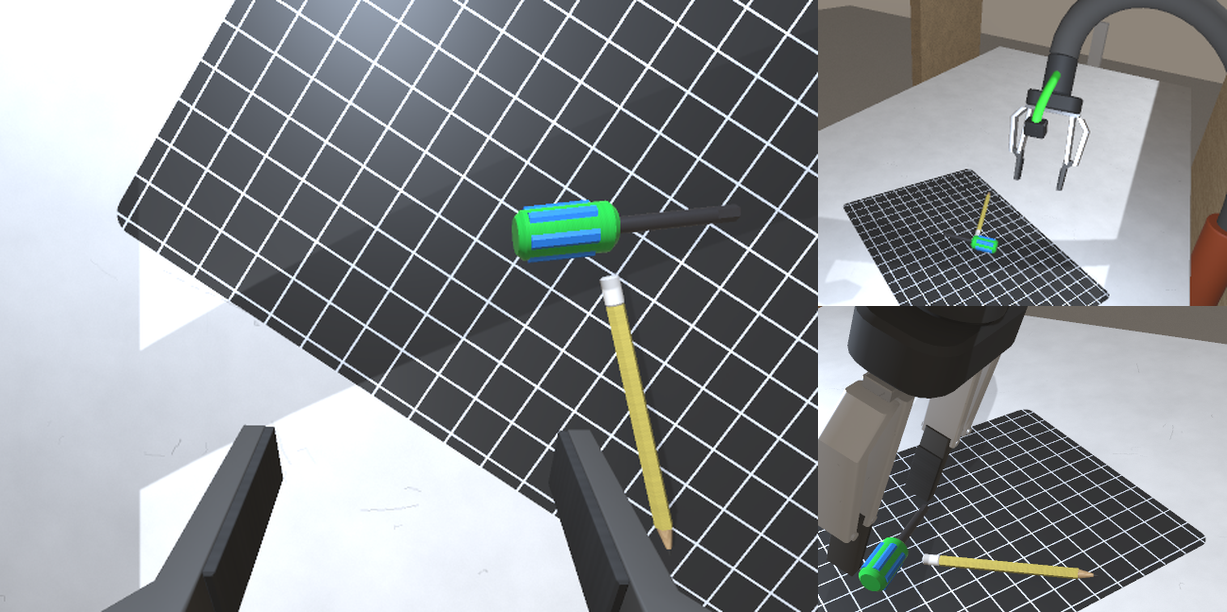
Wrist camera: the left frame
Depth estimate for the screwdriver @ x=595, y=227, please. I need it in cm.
The camera is 20.2 centimetres from the screwdriver @ x=595, y=227.

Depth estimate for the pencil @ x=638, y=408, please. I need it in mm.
Close to 223 millimetres.

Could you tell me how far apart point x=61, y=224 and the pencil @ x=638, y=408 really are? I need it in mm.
Just about 309 millimetres.

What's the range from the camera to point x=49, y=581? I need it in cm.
The depth is 25.9 centimetres.

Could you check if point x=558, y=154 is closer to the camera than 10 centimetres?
No.

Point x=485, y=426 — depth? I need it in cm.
23.7 centimetres or so.

